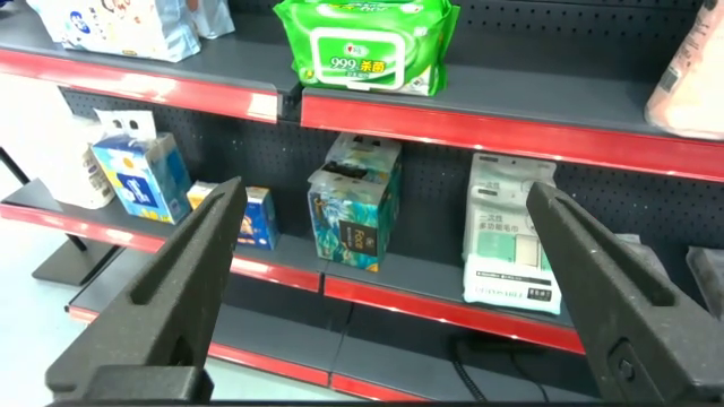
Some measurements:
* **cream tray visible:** no
* **measured distance the surface at (x=226, y=383) to the surface at (x=481, y=76):** 39 inches
* **3D distance between the surface at (x=238, y=80) and the surface at (x=656, y=170):** 20 inches
* **depth at the green wipes pack:** 17 inches
